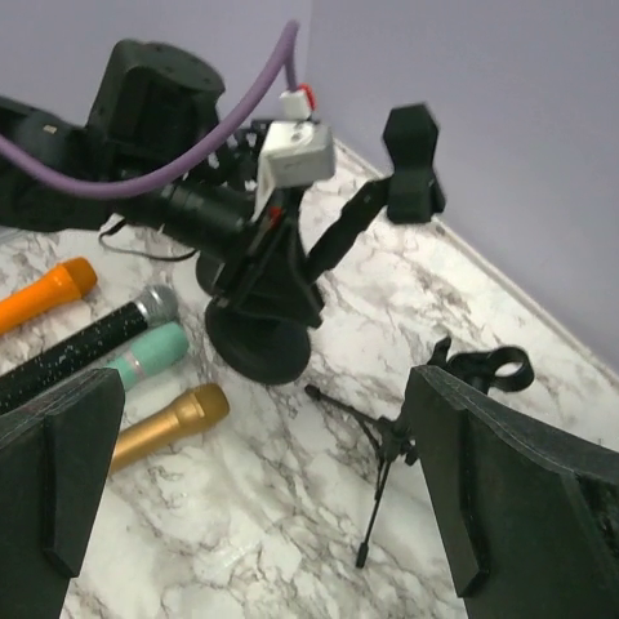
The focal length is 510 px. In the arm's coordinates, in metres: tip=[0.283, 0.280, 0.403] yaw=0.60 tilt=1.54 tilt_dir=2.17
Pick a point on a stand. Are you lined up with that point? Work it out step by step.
Stand: at (268, 351)
Where the gripper would land if lowered vertically: (245, 602)
Error right in the image ~ 0.012 m
Error up in the image ~ 0.177 m
Image right, in the arm's axes = (cos(yaw), sin(yaw)) = (cos(0.60), sin(0.60)) = (0.825, 0.565)
Image up, in the arm's axes = (-sin(yaw), cos(yaw)) = (-0.565, 0.825)
Move = error right * image right + error up * image up = 0.012 * (0.825, 0.565) + 0.177 * (-0.565, 0.825) = (-0.090, 0.153) m
Target = tip + move = (0.283, 0.280) + (-0.090, 0.153) = (0.193, 0.433) m
Length of the move = sqrt((-0.090)**2 + 0.153**2) = 0.178 m
Lined up (within 0.02 m)? 0.178 >= 0.02, so no
